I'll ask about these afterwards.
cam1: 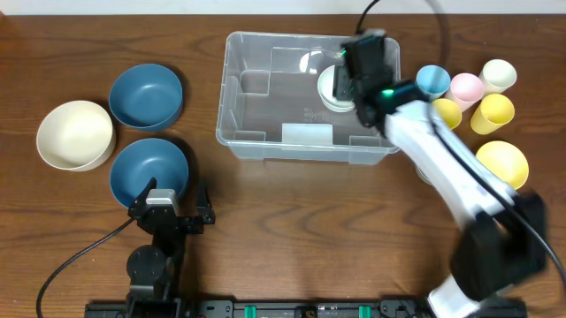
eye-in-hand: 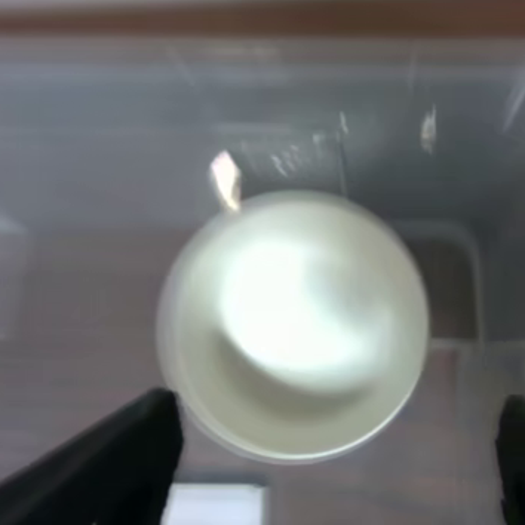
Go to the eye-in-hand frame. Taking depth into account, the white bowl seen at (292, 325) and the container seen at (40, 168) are 5.6 inches apart.
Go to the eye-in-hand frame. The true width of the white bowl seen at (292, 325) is 4.6 inches.
